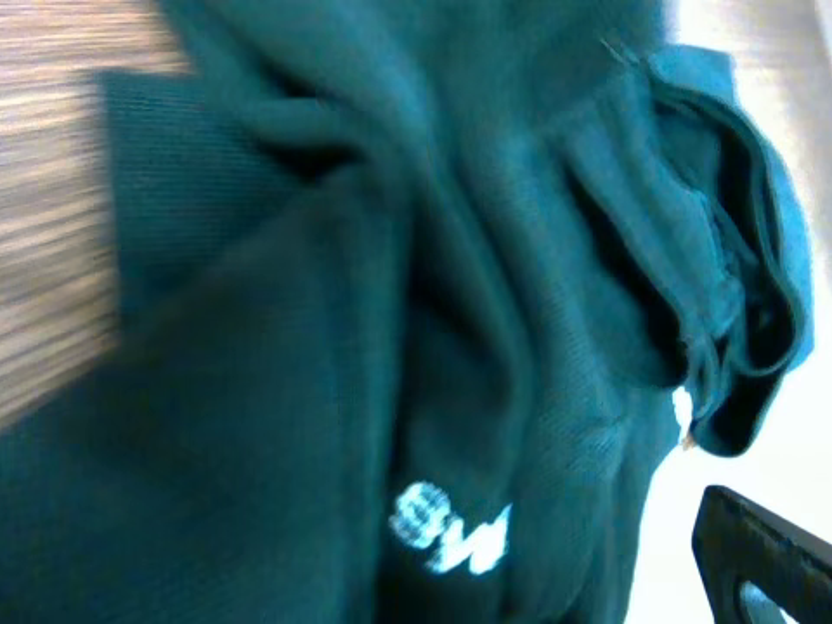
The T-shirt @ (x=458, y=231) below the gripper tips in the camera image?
nope

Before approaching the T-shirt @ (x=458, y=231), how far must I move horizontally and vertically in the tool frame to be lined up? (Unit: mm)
right by 9 millimeters, up by 27 millimeters

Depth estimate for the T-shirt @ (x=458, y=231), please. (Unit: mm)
147 millimeters

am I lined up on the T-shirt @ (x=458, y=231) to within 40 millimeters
yep

